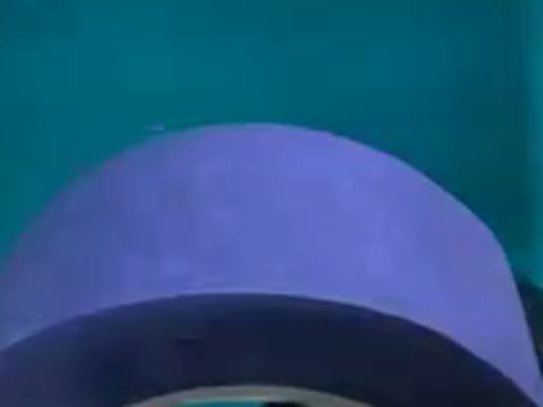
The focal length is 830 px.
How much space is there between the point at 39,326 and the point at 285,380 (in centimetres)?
2.0

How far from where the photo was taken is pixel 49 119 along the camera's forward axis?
8.94 inches

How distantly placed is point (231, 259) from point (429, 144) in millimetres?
165

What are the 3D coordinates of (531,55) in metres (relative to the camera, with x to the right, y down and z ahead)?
(0.072, -0.041, 0.222)

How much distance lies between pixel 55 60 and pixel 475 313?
18.0cm

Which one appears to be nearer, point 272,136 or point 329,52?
point 272,136

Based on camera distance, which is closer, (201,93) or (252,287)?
(252,287)

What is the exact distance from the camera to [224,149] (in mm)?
82

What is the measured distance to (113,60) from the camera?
0.227 m

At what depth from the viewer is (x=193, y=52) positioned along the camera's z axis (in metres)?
0.226

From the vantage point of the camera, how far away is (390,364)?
65mm

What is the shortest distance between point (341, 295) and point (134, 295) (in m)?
0.016

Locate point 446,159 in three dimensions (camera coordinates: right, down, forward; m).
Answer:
(0.048, -0.012, 0.224)

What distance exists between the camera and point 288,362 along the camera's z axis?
6.6cm

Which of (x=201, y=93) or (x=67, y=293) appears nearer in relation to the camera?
(x=67, y=293)

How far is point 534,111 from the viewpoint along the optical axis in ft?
0.729

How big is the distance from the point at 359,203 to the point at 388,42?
0.513 ft

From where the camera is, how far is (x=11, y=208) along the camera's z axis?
228 millimetres

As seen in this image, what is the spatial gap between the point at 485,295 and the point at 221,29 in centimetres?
16.4

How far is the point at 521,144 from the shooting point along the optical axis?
0.731 ft

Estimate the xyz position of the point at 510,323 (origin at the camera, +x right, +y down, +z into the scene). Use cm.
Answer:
(2.2, 1.1, 7.3)
